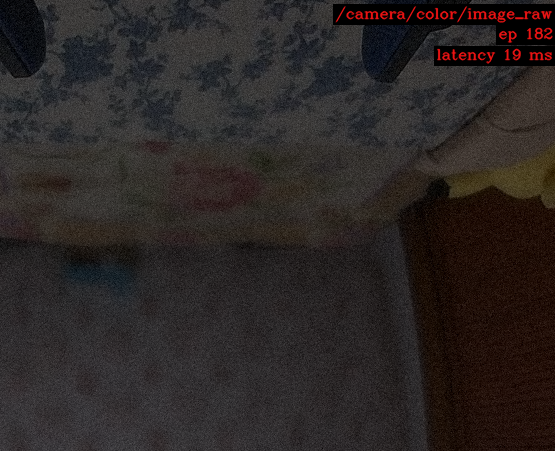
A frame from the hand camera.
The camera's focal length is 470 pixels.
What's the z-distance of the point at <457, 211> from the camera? 138 centimeters
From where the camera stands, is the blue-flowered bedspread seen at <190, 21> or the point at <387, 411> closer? The blue-flowered bedspread seen at <190, 21>
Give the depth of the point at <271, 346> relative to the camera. 218 centimeters
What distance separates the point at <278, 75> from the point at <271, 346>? 191 centimeters
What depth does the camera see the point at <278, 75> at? 41 centimeters
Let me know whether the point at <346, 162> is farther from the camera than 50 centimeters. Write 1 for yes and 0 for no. 1
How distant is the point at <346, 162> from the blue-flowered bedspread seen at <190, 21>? 87 centimeters
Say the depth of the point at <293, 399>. 212 centimeters
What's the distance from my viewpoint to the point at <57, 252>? 193 centimeters
